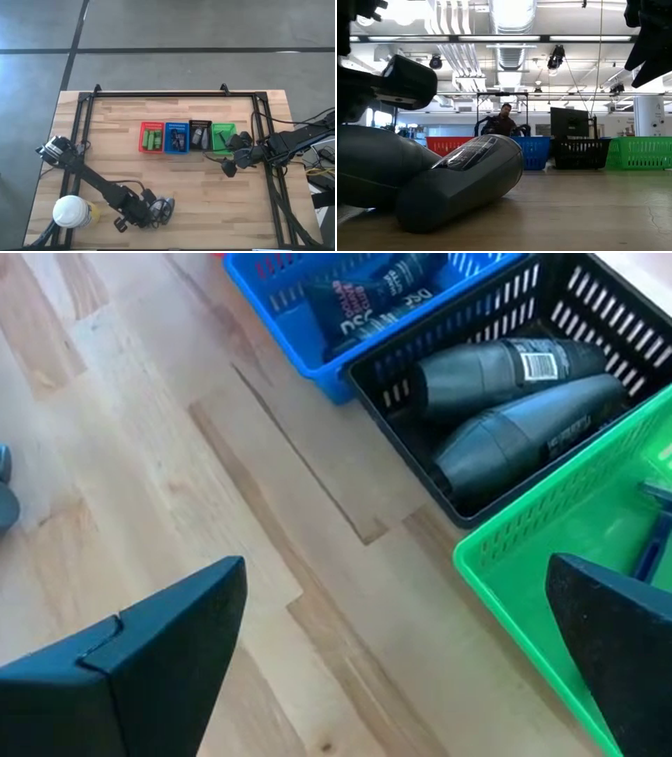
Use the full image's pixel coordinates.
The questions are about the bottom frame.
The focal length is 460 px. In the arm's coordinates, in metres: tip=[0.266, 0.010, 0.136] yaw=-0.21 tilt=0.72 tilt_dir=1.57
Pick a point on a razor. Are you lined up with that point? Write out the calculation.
Razor: at (670, 526)
Where the gripper would land, going straight down: (433, 630)
Offset right in the picture ~ 0.127 m
Offset up in the picture ~ 0.053 m
Picture right, in the arm's axes = (cos(yaw), sin(yaw)) = (cos(-0.21), sin(-0.21)) = (0.978, -0.208)
Picture up, in the arm's axes = (-sin(yaw), cos(yaw)) = (0.208, 0.978)
Move = offset right * picture right + offset up * picture up = 0.127 * (0.978, -0.208) + 0.053 * (0.208, 0.978) = (0.135, 0.025) m
Goal = tip + move = (0.266, 0.010) + (0.135, 0.025) = (0.401, 0.035) m
Distance to move = sqrt(0.135**2 + 0.025**2) = 0.137 m
Lined up (within 0.02 m)? 0.137 >= 0.02, so no
